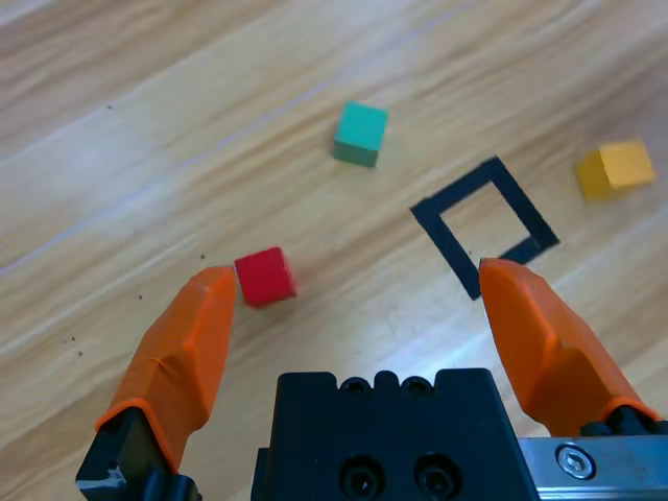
Question: What is the direct line distance between the surface at column 237, row 419 and the surface at column 258, row 132? In centimetres, please. Just the number.
Answer: 26.9

Question: What's nearer the camera in this picture, the surface at column 173, row 120 or the surface at column 237, row 419?
Answer: surface at column 237, row 419

Question: How far off is the surface at column 258, row 132 from whoever took this picture? In centimetres, please. Just the number.
Answer: 40.5

